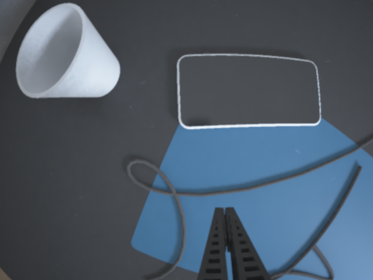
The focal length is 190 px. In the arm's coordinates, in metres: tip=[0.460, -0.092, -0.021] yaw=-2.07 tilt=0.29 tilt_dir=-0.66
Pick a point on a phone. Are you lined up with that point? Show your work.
Phone: pixel (246, 91)
Going straight down, the gripper lands at: (216, 189)
Error right in the image ≈ 0.030 m
Error up in the image ≈ 0.103 m
Image right, in the arm's axes = (cos(yaw), sin(yaw)) = (cos(-2.07), sin(-2.07)) = (-0.479, -0.878)
Image up, in the arm's axes = (-sin(yaw), cos(yaw)) = (0.878, -0.479)
Move = error right · image right + error up · image up = 0.030 · (-0.479, -0.878) + 0.103 · (0.878, -0.479) = (0.076, -0.076) m
New position = tip + move = (0.460, -0.092) + (0.076, -0.076) = (0.536, -0.168) m
Length of the move = √(0.076² + (-0.076)²) = 0.107 m
Lined up (within 0.02 m)? 0.107 ≥ 0.02, so no
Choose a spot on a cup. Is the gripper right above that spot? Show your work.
Cup: pixel (58, 52)
Going straight down, the gripper lands at: (216, 189)
Error right in the image ≈ -0.156 m
Error up in the image ≈ 0.145 m
Image right, in the arm's axes = (cos(yaw), sin(yaw)) = (cos(-2.07), sin(-2.07)) = (-0.479, -0.878)
Image up, in the arm's axes = (-sin(yaw), cos(yaw)) = (0.878, -0.479)
Move = error right · image right + error up · image up = -0.156 · (-0.479, -0.878) + 0.145 · (0.878, -0.479) = (0.202, 0.068) m
New position = tip + move = (0.460, -0.092) + (0.202, 0.068) = (0.662, -0.024) m
Length of the move = √(0.202² + 0.068²) = 0.213 m
Lined up (within 0.02 m)? 0.213 ≥ 0.02, so no
